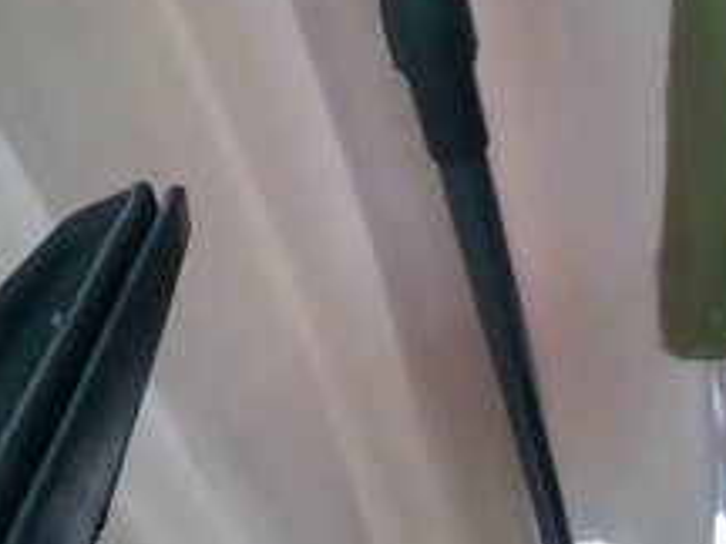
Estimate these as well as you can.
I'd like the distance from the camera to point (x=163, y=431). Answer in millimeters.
822

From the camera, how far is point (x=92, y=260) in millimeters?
145

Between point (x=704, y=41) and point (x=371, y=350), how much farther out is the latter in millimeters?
228

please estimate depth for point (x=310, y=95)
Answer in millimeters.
644

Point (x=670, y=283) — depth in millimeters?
731

